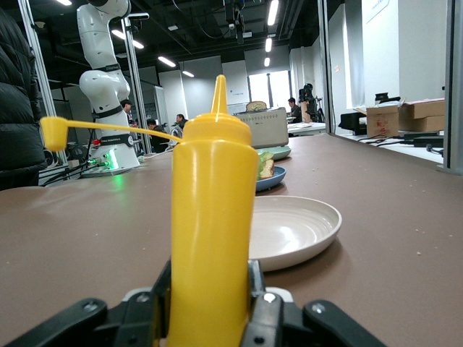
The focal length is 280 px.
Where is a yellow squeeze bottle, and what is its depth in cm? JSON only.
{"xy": [214, 170], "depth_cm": 11.8}
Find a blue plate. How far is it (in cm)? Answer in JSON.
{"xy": [265, 183], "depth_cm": 55.6}
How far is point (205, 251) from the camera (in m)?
0.12
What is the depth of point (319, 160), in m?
0.85
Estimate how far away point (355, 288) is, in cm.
22.8
